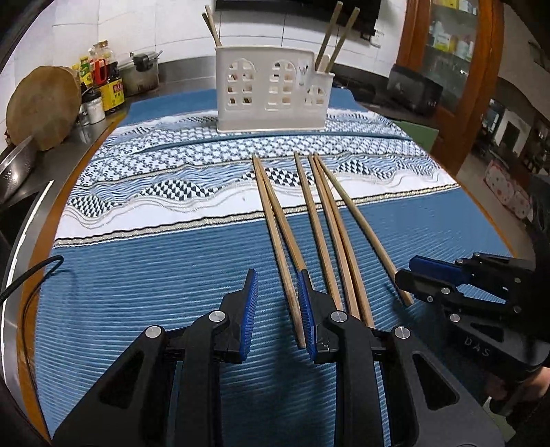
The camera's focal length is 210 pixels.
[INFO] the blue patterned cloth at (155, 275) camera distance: 15 centimeters
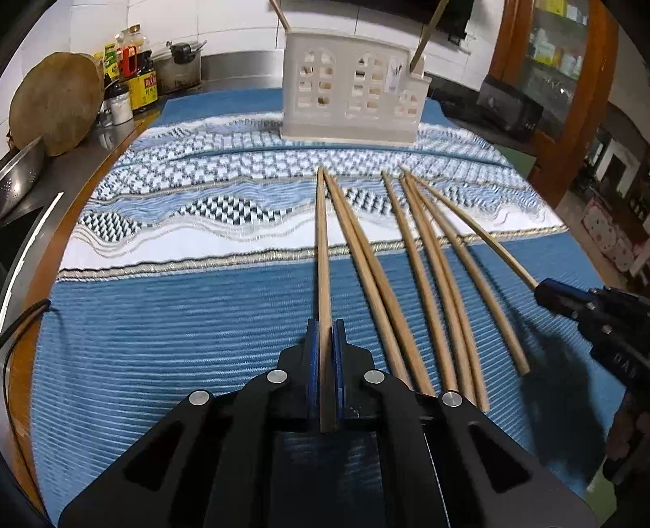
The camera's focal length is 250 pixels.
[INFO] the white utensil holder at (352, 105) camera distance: 26 centimeters
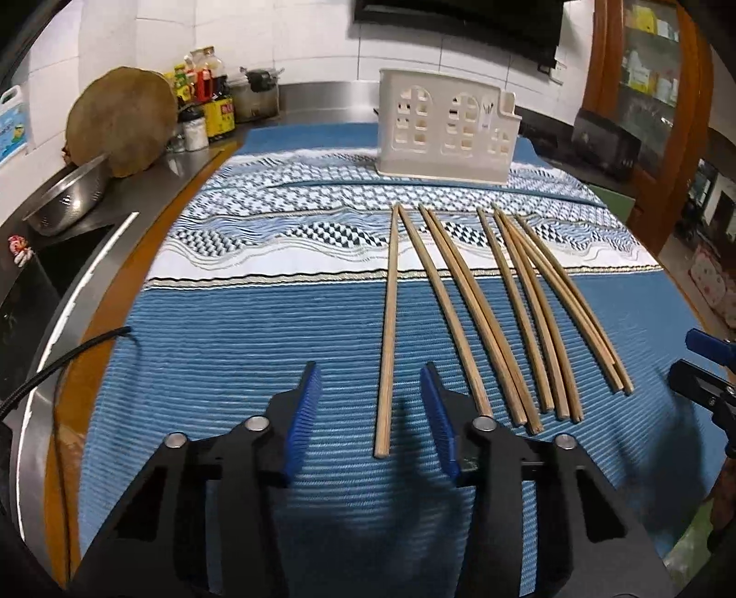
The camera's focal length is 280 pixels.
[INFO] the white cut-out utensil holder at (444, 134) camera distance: 30 centimeters
